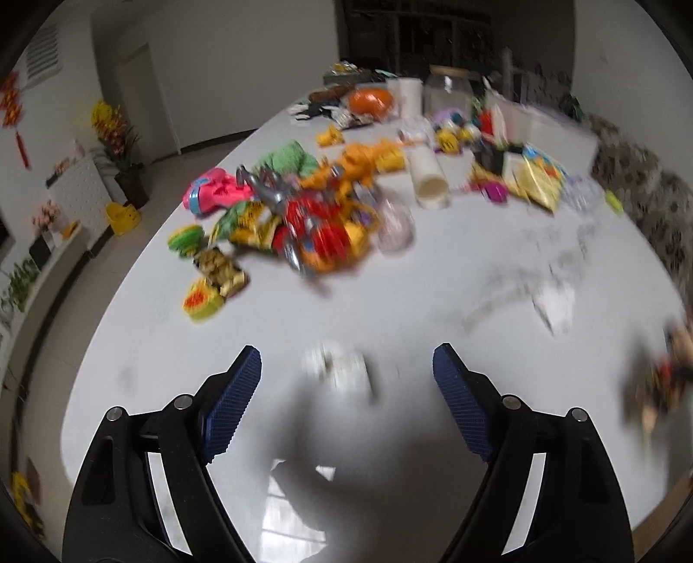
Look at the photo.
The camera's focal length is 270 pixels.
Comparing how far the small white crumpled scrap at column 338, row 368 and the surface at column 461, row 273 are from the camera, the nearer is the small white crumpled scrap at column 338, row 368.
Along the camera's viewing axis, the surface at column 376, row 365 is 165 millimeters out.
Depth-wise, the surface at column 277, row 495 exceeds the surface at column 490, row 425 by 47 millimeters.
